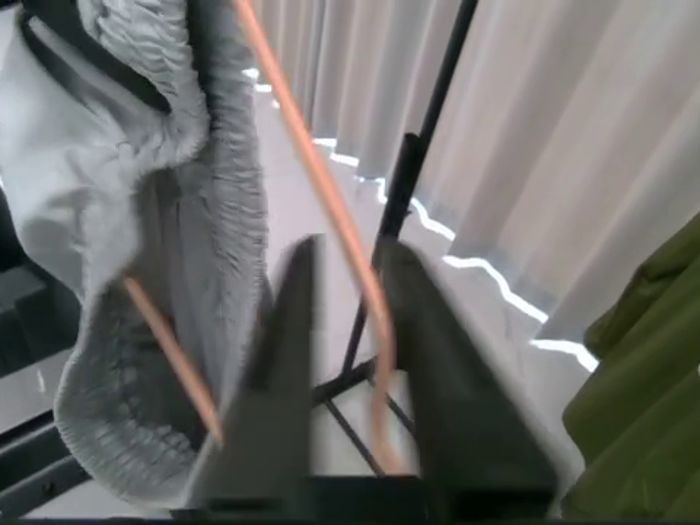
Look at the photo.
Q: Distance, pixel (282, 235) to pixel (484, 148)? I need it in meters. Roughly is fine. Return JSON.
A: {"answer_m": 0.7}
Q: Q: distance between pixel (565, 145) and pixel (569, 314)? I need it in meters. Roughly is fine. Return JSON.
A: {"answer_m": 0.5}
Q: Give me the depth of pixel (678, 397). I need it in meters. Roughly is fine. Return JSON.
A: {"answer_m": 0.6}
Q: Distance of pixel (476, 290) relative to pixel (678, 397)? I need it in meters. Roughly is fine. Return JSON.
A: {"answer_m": 1.1}
